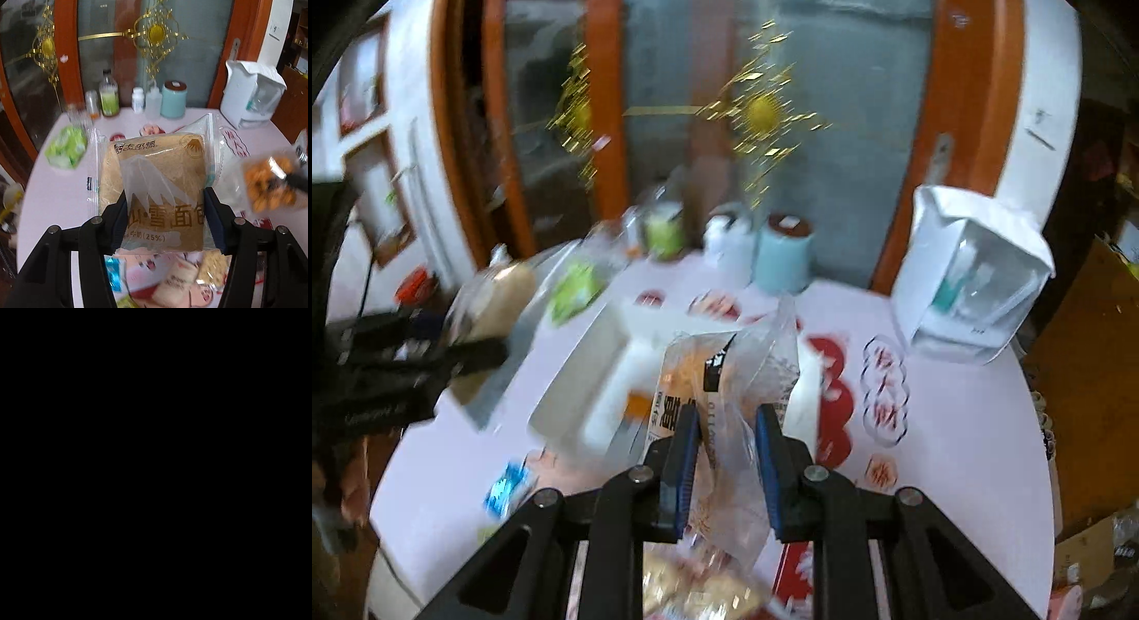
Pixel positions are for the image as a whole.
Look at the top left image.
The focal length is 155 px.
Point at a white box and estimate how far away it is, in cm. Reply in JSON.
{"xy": [250, 95], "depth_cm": 48.6}
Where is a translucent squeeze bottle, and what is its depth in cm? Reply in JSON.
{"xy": [153, 102], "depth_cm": 54.7}
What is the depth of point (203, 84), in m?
0.657
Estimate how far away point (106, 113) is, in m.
0.550
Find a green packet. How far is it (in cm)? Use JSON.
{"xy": [67, 147], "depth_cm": 39.7}
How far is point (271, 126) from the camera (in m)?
0.708
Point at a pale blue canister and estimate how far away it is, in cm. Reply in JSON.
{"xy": [174, 99], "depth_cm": 55.0}
